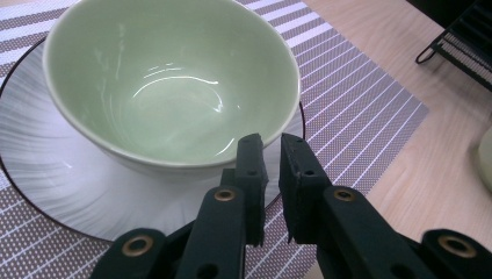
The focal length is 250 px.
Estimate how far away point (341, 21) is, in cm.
33.2
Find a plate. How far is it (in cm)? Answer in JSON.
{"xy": [105, 199], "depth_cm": 14.2}
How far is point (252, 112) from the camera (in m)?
0.175
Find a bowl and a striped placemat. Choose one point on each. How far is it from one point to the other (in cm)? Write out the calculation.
Bowl: at (171, 72), depth ≈ 18.6 cm
Striped placemat: at (364, 113), depth ≈ 25.1 cm
Offset across the image ≈ 17.6 cm
Depth offset = 25.1 - 18.6 = 6.5 cm
Straight-line distance = sqrt(offset across the image^2 + depth offset^2) = sqrt(17.6^2 + 6.5^2) = 18.8 cm
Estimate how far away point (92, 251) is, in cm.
13.6
